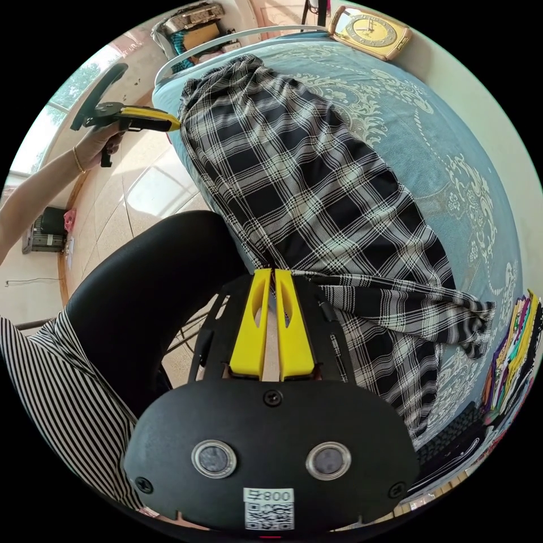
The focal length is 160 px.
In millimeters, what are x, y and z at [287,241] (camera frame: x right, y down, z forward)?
(17, -41, 178)

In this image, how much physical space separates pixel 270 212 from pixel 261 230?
0.078ft

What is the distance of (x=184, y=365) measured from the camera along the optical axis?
73.3 centimetres

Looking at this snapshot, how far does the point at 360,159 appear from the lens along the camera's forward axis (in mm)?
165

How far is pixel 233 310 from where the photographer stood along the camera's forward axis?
84 millimetres

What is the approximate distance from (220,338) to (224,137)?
0.27m

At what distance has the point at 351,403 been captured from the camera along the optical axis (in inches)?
1.61

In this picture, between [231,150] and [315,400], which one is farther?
[231,150]

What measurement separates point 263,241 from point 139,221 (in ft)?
3.57

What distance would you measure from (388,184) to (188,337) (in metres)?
0.94

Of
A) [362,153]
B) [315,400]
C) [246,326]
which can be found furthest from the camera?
[362,153]

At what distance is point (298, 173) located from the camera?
6.82 inches

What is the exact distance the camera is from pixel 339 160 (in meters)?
0.17

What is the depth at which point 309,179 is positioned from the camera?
0.17 meters

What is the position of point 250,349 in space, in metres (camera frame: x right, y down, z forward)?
(-0.010, 0.032, 0.066)

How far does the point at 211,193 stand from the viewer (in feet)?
0.58

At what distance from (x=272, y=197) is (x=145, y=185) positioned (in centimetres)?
118.3

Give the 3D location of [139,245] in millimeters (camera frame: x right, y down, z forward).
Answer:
(-167, -40, 155)

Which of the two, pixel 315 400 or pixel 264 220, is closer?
pixel 315 400

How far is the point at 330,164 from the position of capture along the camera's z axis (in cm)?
17.1

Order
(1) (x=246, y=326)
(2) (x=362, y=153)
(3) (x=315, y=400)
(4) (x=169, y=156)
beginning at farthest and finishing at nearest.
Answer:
(4) (x=169, y=156), (2) (x=362, y=153), (1) (x=246, y=326), (3) (x=315, y=400)

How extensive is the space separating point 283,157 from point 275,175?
31mm

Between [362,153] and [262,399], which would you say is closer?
[262,399]
